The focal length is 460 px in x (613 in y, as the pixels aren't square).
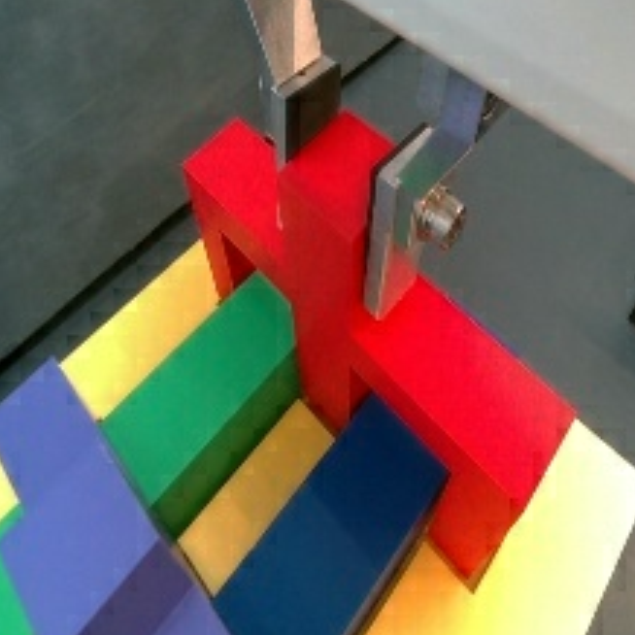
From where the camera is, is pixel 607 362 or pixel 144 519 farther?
pixel 607 362

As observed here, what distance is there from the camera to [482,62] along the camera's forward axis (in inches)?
2.81

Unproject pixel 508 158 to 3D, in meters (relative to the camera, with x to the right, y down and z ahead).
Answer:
(0.154, -0.096, 0.372)

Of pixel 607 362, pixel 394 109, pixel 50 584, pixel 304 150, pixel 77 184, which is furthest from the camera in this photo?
pixel 394 109

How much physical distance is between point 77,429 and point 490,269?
26.5 centimetres

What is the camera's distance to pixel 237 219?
0.175m

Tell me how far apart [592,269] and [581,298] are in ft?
0.079

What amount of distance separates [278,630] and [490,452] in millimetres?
78

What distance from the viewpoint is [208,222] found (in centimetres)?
20.0

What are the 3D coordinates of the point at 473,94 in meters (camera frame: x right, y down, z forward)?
(0.033, -0.035, 0.096)

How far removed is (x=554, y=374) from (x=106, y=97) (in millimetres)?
326

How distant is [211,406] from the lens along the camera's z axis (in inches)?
7.11

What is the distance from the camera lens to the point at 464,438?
0.434 ft

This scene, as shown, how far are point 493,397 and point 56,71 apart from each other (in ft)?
1.028

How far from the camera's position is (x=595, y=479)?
190 mm

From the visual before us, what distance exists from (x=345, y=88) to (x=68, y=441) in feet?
1.138

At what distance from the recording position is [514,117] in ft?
1.302

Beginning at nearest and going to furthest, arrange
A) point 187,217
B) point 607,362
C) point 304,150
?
point 304,150
point 607,362
point 187,217

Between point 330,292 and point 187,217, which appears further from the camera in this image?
point 187,217

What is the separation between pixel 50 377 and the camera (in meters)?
0.171

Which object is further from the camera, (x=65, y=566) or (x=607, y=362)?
(x=607, y=362)

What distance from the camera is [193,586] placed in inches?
5.47

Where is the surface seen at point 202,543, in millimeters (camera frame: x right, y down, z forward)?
(-47, 69, 183)
